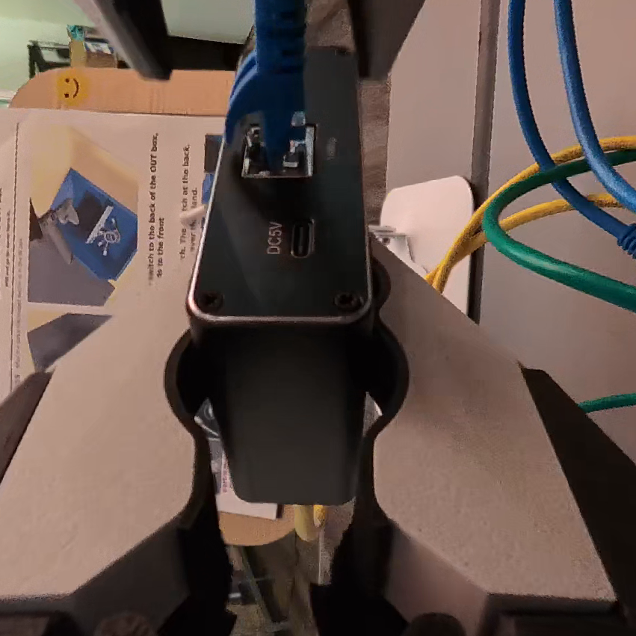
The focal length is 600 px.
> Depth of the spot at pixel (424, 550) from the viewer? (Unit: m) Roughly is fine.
0.07 metres.
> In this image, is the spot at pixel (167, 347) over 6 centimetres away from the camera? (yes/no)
Yes.
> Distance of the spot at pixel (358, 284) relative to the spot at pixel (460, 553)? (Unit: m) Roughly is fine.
0.04 metres.
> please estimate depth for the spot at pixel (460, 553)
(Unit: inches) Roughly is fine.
3 inches.
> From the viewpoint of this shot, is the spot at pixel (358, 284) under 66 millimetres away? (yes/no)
No.
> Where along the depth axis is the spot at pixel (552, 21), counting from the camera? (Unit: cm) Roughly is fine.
38 centimetres.
